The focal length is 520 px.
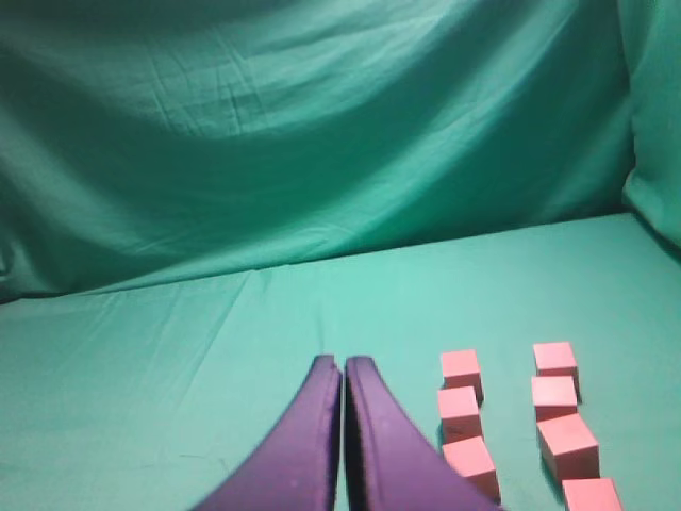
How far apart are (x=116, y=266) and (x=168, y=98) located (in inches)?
12.16

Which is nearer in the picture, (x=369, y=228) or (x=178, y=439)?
(x=178, y=439)

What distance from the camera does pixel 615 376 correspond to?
1.428ft

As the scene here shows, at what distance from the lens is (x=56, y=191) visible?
83.1 cm

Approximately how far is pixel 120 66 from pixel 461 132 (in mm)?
476

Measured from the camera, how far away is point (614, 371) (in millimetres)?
440

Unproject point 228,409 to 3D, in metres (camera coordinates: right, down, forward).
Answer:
(-0.113, 0.170, 0.517)

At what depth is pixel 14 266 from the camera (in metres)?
0.91

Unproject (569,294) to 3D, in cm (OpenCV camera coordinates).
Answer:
(23.9, 6.1, 55.4)

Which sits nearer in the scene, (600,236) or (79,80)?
(600,236)

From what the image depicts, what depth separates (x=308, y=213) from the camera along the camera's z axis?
0.78m

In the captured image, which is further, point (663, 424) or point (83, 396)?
point (83, 396)

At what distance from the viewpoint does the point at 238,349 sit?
61.1 centimetres

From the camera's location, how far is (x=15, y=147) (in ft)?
2.66

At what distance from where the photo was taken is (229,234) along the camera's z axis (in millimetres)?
822

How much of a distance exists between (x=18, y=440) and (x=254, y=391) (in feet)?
0.87

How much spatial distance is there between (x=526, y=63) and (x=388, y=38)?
0.17 m

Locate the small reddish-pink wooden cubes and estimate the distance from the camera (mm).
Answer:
[554,398], 397 mm
